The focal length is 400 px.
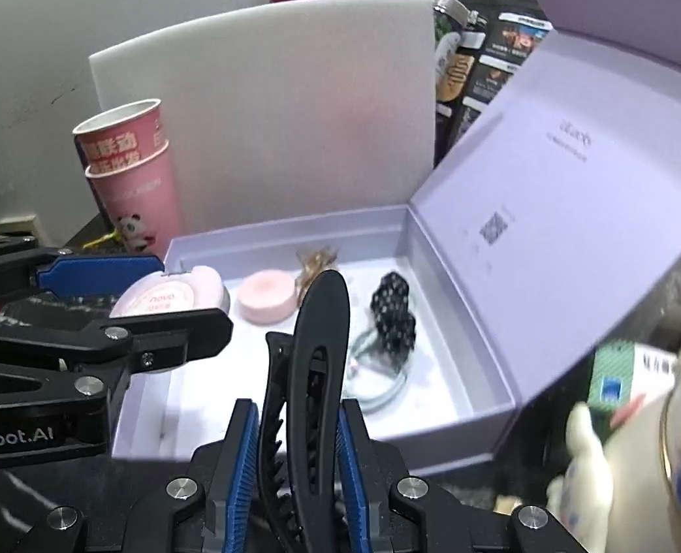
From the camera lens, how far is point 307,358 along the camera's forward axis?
0.362 ft

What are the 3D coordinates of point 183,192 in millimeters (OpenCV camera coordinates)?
(-162, -90, 393)

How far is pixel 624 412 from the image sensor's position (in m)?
0.14

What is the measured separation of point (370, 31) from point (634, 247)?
0.24 meters

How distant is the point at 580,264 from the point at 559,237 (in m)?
0.02

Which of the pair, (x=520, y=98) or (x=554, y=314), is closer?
(x=554, y=314)

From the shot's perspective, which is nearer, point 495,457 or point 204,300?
point 204,300

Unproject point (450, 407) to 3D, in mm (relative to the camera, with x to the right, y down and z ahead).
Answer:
(76, 86, 255)

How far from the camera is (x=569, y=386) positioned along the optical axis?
0.19m

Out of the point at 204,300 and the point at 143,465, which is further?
the point at 143,465

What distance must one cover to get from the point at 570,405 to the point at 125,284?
24.0cm

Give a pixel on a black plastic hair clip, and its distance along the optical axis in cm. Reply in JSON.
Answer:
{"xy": [315, 446], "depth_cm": 10.3}

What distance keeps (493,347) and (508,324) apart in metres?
0.02

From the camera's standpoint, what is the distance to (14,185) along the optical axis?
765 millimetres

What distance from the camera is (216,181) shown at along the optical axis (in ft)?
1.24

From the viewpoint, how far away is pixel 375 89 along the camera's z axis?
1.000 feet

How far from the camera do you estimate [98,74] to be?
1.090 feet

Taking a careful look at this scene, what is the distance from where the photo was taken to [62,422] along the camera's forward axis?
70 millimetres
